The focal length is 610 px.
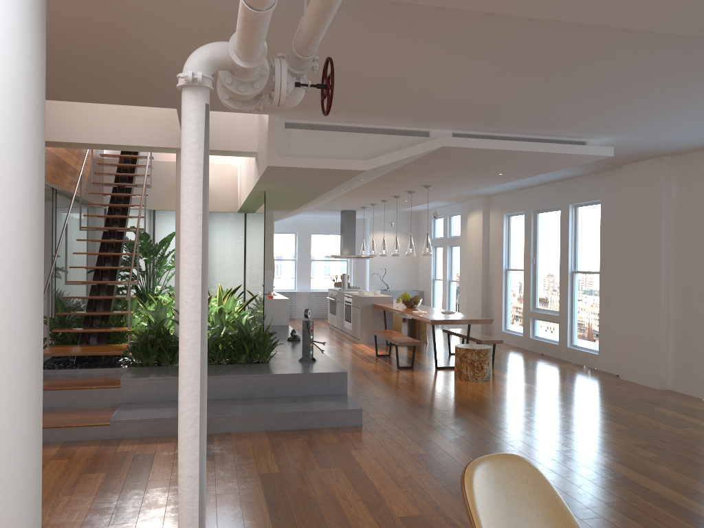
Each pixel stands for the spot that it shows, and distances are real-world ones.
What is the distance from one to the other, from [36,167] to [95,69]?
222 cm

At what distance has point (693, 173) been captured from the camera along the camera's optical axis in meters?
6.78

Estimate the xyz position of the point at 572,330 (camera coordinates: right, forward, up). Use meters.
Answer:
(3.28, 9.09, -0.99)

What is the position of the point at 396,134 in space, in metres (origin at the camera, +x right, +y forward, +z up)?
(0.41, 5.71, 1.21)

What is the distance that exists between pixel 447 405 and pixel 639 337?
2865 millimetres

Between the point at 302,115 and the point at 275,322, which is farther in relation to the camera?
the point at 275,322

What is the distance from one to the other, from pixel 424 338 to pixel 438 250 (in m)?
4.18

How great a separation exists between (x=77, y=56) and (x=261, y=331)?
393cm

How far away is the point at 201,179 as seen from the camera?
7.63ft

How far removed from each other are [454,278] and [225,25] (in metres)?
10.9

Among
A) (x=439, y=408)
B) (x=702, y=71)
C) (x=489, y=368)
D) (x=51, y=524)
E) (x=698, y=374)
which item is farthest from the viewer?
(x=489, y=368)

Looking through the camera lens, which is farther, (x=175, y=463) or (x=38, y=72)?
(x=175, y=463)

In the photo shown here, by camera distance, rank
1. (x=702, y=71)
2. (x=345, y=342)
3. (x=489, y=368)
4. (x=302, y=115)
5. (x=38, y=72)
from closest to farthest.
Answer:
(x=38, y=72) < (x=702, y=71) < (x=302, y=115) < (x=489, y=368) < (x=345, y=342)

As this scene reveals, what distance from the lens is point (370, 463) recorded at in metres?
4.39

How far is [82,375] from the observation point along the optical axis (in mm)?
5921

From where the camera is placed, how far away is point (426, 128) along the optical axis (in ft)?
18.7

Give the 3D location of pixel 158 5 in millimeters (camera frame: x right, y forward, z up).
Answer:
(-955, 3009, 1278)

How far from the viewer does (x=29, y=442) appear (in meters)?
2.11

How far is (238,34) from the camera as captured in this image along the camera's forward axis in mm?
2101

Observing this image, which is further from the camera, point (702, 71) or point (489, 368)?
point (489, 368)

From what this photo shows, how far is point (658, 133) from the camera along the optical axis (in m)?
5.83

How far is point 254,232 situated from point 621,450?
559cm

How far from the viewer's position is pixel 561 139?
239 inches
